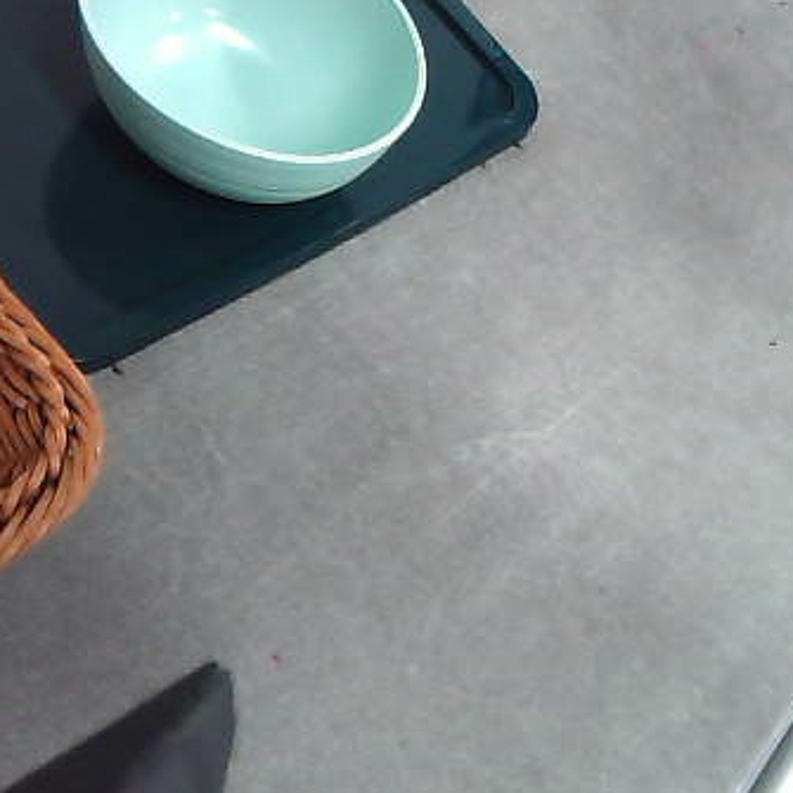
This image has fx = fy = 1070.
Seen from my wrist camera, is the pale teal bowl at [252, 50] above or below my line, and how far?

Up by 6.2 centimetres

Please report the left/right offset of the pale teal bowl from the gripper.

Left by 11.9 centimetres

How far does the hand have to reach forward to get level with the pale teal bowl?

36.3 centimetres

